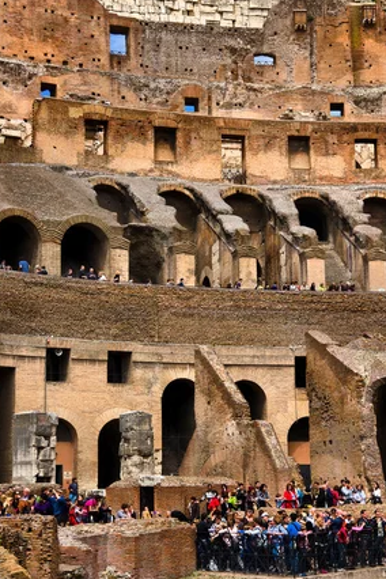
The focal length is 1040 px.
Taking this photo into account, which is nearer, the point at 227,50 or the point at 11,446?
the point at 11,446

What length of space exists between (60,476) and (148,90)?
83.7 feet

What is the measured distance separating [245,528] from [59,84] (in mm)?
32456

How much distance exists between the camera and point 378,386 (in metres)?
26.8

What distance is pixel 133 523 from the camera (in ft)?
53.0

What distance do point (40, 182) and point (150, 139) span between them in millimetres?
7168

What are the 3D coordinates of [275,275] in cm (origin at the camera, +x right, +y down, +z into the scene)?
(309, -54, 3909)

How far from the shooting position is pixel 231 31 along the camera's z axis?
2006 inches

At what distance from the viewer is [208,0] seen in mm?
52305

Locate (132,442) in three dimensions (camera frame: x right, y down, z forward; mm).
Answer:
(-1435, 3629, 24644)

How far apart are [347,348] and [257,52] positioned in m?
26.8

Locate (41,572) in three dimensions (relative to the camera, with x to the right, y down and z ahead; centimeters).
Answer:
(-182, 340, 1244)

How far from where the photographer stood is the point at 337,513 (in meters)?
19.0

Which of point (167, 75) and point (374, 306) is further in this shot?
point (167, 75)

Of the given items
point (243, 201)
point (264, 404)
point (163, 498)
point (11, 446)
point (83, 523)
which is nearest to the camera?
point (83, 523)

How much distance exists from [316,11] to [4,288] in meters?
30.4

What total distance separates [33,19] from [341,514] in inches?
1338

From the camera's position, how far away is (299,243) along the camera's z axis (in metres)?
37.8

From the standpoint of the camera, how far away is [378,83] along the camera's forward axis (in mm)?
50833

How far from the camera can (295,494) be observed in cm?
2173

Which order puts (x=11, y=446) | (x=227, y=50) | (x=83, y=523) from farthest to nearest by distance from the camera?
(x=227, y=50), (x=11, y=446), (x=83, y=523)

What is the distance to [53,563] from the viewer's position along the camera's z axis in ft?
41.5

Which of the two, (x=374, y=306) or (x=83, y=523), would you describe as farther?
(x=374, y=306)
